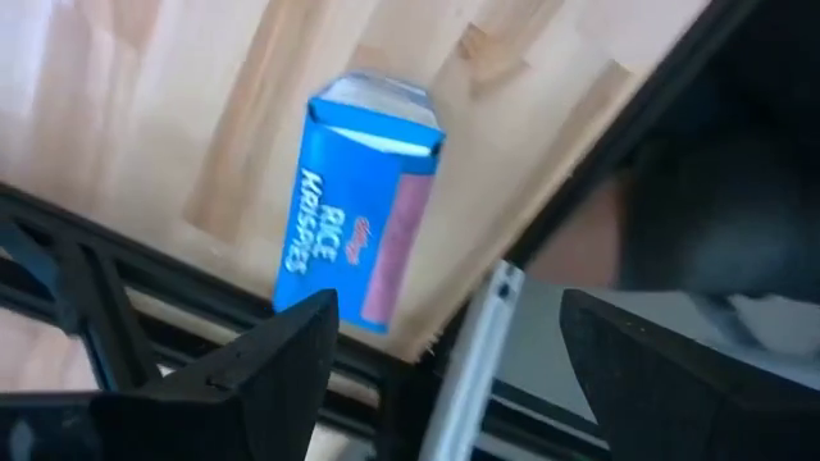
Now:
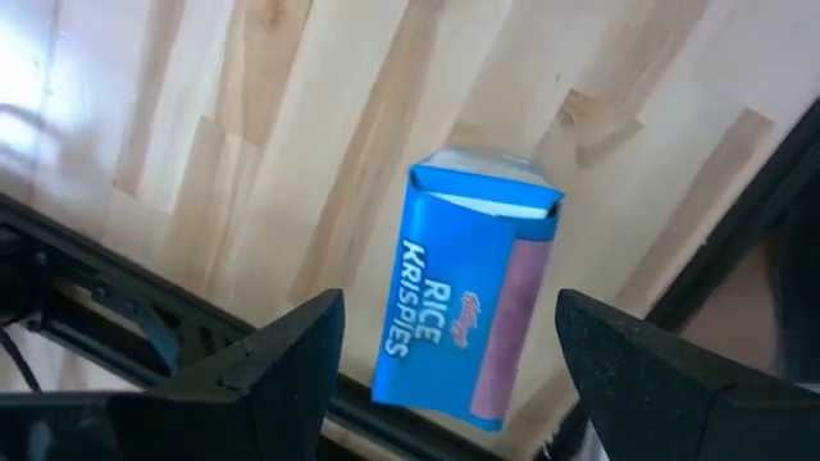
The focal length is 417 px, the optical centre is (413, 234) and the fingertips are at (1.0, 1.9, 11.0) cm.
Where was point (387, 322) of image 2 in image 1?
[287, 242]
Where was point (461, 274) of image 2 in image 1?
[354, 202]
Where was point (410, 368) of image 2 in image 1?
[308, 283]
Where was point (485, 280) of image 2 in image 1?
[375, 208]
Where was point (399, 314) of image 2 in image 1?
[298, 235]
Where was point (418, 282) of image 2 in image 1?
[315, 207]
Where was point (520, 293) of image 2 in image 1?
[406, 219]
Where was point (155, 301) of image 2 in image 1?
[19, 218]
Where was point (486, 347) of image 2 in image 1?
[375, 265]
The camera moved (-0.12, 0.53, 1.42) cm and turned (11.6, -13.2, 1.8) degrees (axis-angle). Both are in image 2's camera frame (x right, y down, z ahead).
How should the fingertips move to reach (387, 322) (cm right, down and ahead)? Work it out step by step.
Same point in image 1: (287, 242)
Lens distortion: small
Without the rotation = (287, 242) rotated by (-11.6, 13.2, -1.8) degrees = (387, 329)
Disparity in y = 329 − 322 = 7 px, too small to triangulate
Estimated depth ≈ 12.0 cm
Right of the camera = (x − centre x) × depth ÷ focal length = (387 − 413) × 12.0 ÷ 417 = -0.7 cm
Down from the camera = (y − centre y) × depth ÷ focal length = (322 − 234) × 12.0 ÷ 417 = 2.5 cm
From the fingertips = (right, down, depth) − fingertips = (-0.7, 2.5, 12.0) − (1.0, 1.9, 11.0) = (-1.7, 0.6, 1.0) cm
Between the fingers? maybe
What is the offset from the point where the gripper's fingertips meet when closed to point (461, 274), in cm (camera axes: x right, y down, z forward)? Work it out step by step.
Same point in image 1: (354, 202)
Lens distortion: small
Without the rotation = (354, 202) rotated by (-11.6, 13.2, -1.8) degrees = (451, 287)
Disparity in y = 287 − 274 = 13 px
Pixels from centre = 287 − 234 = 53 px
Depth = (focal length × move down − pixels from centre × move ahead) ÷ disparity = (417 × 0.53 − 53 × 1.42) ÷ 13 = (221.01 − 75.26) ÷ 13 = 145.75 ÷ 13 = 11.2 cm
Right of the camera = (x − centre x) × depth ÷ focal length = (461 − 413) × 11.2 ÷ 417 = 1.3 cm
Down from the camera = (y − centre y) × depth ÷ focal length = (274 − 234) × 11.2 ÷ 417 = 1.1 cm
From the fingertips = (right, down, depth) − fingertips = (1.3, 1.1, 11.2) − (1.0, 1.9, 11.0) = (0.3, -0.8, 0.2) cm
Between the fingers? maybe
